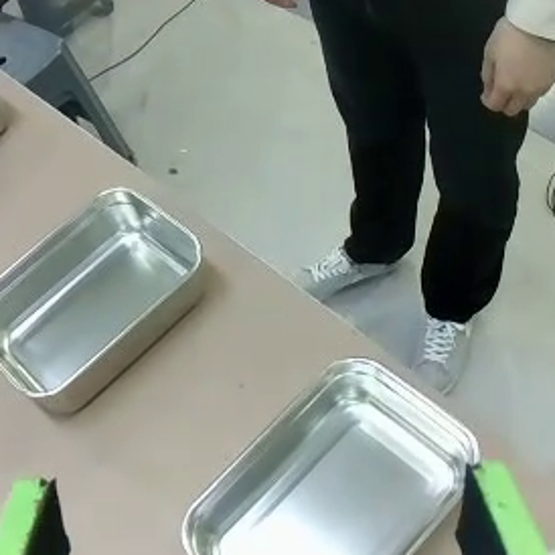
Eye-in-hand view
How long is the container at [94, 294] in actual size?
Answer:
It's about 19.2 centimeters long.
